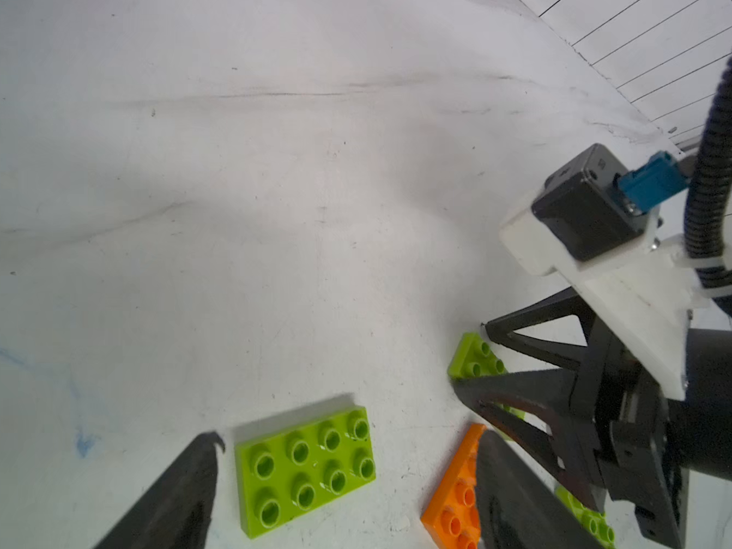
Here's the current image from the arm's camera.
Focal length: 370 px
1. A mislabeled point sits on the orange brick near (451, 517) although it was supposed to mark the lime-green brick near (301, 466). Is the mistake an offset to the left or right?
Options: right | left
right
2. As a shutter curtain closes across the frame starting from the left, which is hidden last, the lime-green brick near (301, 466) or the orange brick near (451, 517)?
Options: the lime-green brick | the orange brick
the orange brick
